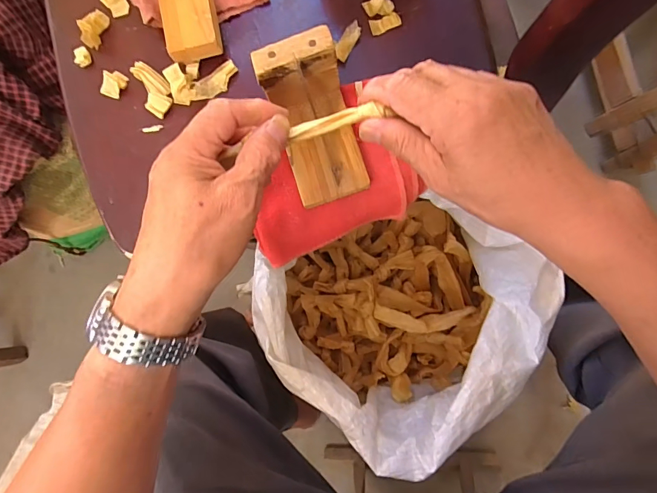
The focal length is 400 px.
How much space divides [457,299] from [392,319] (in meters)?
0.10

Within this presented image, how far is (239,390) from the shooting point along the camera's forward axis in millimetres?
411

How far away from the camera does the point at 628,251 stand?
0.21m

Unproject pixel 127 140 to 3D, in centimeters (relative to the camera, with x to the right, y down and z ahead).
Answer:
(-19.0, -10.0, 38.1)

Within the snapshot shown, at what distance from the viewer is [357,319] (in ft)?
1.68

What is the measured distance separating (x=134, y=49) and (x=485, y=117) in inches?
13.88

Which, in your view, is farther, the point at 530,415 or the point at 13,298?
the point at 13,298

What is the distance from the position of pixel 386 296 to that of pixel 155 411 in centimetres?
33.8

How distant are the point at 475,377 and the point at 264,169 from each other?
0.30 metres

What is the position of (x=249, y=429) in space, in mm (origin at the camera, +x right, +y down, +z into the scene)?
(-79, 182, 401)

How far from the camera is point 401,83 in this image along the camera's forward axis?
9.36 inches

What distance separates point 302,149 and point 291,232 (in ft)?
0.24

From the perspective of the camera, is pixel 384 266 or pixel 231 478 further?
pixel 384 266

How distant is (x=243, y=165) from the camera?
236 millimetres

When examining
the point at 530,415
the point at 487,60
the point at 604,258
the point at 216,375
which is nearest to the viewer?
the point at 604,258

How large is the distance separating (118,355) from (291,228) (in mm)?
188

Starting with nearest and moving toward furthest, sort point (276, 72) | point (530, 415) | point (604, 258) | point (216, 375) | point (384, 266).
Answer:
point (604, 258)
point (276, 72)
point (216, 375)
point (384, 266)
point (530, 415)

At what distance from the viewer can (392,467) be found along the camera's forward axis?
406 mm

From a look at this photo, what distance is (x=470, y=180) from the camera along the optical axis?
0.752 feet

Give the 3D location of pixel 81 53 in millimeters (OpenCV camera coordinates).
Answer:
(-237, -185, 386)

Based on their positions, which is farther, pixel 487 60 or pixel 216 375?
pixel 216 375

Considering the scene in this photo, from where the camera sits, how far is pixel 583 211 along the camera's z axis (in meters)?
0.21

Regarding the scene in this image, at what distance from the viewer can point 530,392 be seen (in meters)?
0.73
